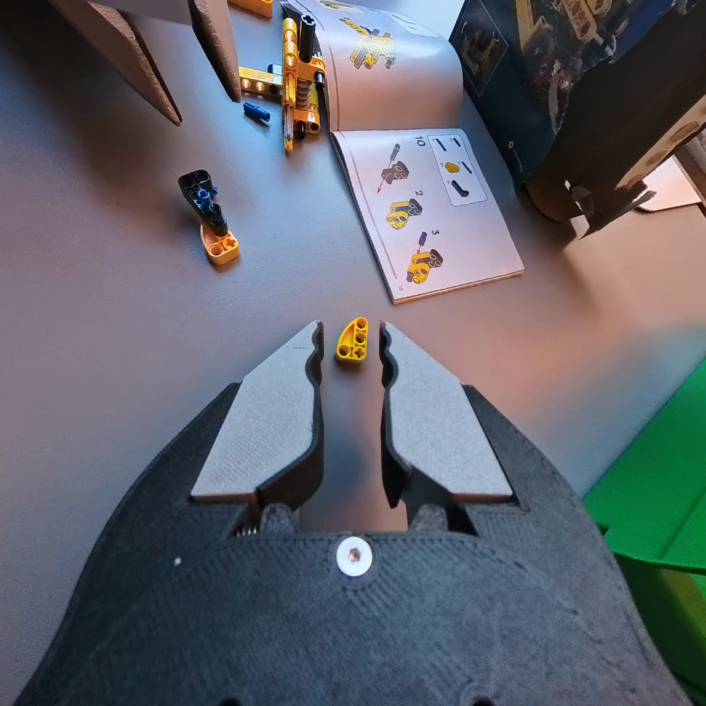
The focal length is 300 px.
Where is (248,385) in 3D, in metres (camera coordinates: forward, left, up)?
(0.093, 0.033, -0.010)

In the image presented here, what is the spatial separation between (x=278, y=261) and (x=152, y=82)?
82 mm

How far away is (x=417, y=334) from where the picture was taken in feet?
0.561

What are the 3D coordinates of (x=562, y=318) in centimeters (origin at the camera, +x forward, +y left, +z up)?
(20.2, -14.3, 2.3)

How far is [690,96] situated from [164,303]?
0.268 metres

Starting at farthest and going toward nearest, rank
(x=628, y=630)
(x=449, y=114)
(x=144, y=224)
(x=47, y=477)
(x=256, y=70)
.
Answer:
1. (x=449, y=114)
2. (x=256, y=70)
3. (x=144, y=224)
4. (x=47, y=477)
5. (x=628, y=630)

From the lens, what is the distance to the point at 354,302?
0.544 ft

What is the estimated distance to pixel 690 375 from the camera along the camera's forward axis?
0.216 meters

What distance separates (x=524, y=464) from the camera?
0.229 ft

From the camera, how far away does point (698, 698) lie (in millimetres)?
122

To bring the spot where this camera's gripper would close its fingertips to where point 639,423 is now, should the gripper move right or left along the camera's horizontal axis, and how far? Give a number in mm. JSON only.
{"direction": "right", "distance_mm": 190}

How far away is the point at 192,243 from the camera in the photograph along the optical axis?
0.495 feet

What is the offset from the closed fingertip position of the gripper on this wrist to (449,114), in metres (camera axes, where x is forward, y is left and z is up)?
(0.060, -0.070, 0.158)

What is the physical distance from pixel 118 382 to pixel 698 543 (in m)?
0.235

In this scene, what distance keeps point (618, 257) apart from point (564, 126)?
0.358 ft

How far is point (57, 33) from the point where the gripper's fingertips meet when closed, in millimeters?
227

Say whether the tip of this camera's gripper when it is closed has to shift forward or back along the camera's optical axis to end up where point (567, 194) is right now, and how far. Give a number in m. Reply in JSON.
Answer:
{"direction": "forward", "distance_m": 0.077}

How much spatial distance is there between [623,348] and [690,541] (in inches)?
5.46

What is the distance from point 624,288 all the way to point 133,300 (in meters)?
0.322

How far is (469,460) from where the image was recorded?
0.071 metres

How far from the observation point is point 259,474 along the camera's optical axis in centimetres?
6.7

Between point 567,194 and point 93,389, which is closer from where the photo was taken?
point 93,389

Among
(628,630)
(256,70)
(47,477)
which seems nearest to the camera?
(628,630)

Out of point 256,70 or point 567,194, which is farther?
point 567,194

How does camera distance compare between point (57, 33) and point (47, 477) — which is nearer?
point (47, 477)

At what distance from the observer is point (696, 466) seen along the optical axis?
0.141 metres

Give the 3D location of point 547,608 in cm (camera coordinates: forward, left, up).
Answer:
(4.4, -2.9, -3.8)
